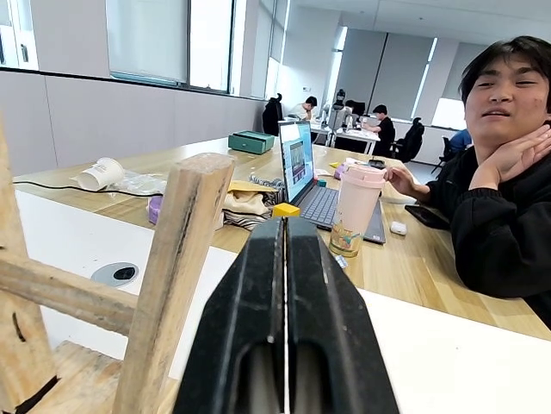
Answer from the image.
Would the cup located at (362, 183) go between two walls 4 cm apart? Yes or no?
no
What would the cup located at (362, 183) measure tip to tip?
17.8 cm
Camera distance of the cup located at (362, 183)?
49.0 cm
